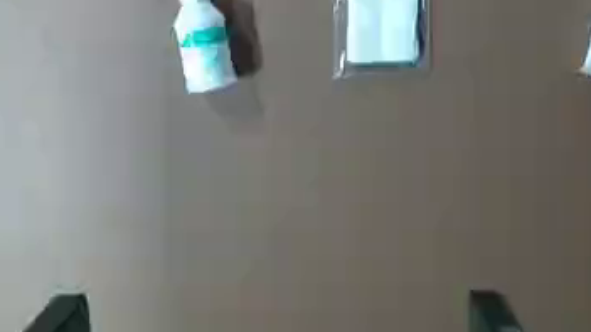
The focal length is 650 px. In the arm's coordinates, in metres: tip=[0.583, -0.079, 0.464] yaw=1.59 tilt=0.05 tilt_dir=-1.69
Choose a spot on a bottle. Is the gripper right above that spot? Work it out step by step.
Bottle: pixel (201, 24)
Where the gripper would land: (336, 74)
Offset right in the image ≈ -0.116 m
Offset up in the image ≈ 0.049 m
Image right, in the arm's axes = (cos(yaw), sin(yaw)) = (cos(1.59), sin(1.59)) = (-0.019, 1.000)
Image up, in the arm's axes = (-sin(yaw), cos(yaw)) = (-1.000, -0.019)
Move = offset right * image right + offset up * image up = -0.116 * (-0.019, 1.000) + 0.049 * (-1.000, -0.019) = (-0.047, -0.117) m
New position = tip + move = (0.583, -0.079) + (-0.047, -0.117) = (0.536, -0.196) m
Length of the move = sqrt((-0.047)^2 + (-0.117)^2) = 0.126 m
Lined up (within 0.02 m)? 0.126 >= 0.02, so no
